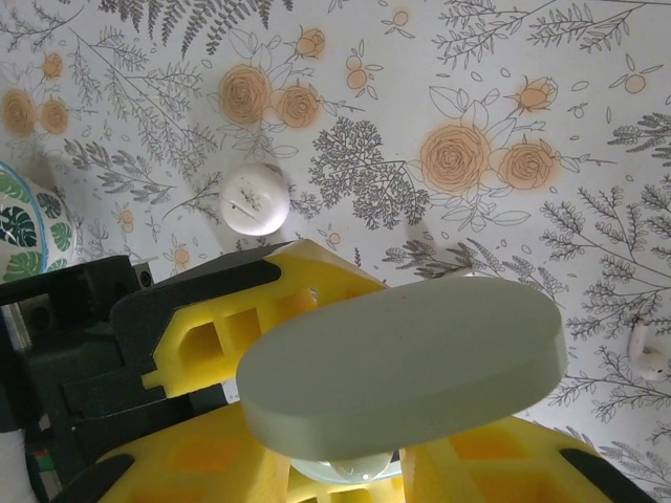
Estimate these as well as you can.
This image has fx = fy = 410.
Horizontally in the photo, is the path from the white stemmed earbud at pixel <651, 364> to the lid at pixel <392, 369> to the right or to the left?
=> left
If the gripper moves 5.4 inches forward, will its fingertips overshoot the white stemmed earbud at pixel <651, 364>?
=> Yes.
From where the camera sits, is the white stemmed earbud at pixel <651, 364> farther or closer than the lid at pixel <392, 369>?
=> farther
